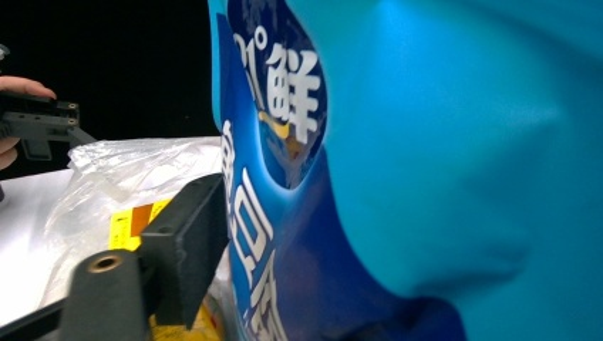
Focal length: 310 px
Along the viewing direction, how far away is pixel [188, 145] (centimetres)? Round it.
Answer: about 24 cm
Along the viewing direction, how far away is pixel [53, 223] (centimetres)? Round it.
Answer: about 24 cm
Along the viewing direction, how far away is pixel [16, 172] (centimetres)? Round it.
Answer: about 36 cm
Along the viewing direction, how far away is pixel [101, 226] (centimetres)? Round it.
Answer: about 26 cm
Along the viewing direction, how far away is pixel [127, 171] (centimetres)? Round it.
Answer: about 22 cm
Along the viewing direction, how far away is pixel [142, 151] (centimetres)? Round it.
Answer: about 22 cm
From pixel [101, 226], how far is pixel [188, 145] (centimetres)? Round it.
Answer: about 11 cm
